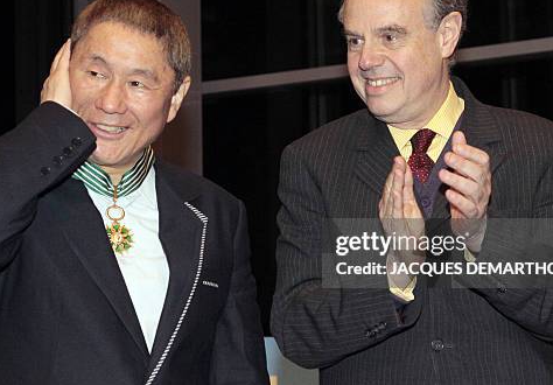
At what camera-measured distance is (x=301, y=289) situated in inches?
106

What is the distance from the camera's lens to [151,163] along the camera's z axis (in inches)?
115

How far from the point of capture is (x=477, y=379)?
260cm

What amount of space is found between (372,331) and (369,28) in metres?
0.71

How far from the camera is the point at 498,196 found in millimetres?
2685

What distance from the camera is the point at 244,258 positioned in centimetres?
296

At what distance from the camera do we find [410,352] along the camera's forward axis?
2.63 metres

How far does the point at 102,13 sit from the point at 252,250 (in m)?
3.75

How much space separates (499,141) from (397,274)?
0.44 meters

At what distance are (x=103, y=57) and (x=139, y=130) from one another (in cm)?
19

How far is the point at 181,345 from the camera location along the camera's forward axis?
2.66 meters

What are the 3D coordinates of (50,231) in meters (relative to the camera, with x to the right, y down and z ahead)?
(-0.50, 0.09, 2.61)

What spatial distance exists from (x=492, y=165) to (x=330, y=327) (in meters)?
0.53

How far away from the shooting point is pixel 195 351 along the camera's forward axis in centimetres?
273

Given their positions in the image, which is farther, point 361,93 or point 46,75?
point 46,75

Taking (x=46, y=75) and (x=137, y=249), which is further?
(x=46, y=75)

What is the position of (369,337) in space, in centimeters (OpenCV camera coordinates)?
(20, 31, 254)

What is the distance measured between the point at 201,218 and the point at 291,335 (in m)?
0.38

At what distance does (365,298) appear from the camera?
2.55m

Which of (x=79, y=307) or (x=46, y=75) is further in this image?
(x=46, y=75)

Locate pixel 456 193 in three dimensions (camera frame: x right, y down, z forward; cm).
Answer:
(37, 0, 246)
